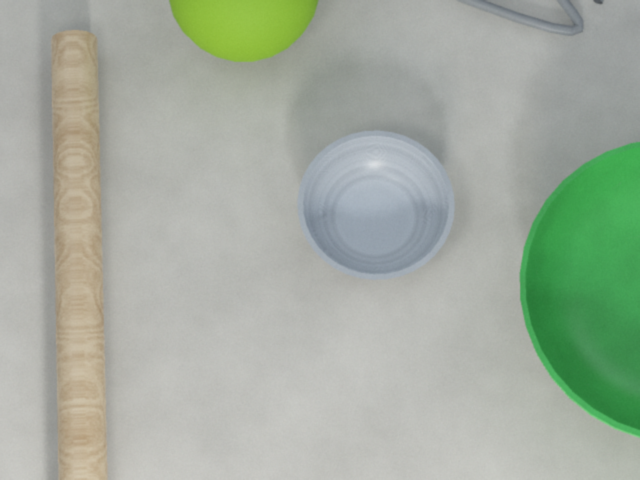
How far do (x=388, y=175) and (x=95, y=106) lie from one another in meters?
0.161

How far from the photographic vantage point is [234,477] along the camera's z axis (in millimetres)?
1159

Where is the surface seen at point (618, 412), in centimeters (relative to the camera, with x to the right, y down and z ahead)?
(15.3, 8.8, 115.0)

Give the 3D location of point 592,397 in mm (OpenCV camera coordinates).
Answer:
(140, 81, 1151)

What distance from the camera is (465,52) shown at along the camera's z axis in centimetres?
123.1

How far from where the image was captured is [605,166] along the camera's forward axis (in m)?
1.174

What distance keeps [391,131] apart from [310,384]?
14.8cm

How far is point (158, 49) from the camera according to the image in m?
1.230

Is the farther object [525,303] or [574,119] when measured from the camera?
[574,119]

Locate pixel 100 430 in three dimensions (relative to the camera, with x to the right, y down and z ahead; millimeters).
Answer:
(-112, 97, 1145)

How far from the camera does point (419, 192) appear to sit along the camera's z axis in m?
1.198

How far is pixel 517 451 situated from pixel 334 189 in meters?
0.170

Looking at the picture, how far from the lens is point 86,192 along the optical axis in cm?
117.9

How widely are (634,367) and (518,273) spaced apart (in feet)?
0.259

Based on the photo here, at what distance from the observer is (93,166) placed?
118.7 centimetres

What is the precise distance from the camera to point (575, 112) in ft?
4.004

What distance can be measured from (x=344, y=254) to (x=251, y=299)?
5.5 cm

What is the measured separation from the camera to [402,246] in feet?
3.910
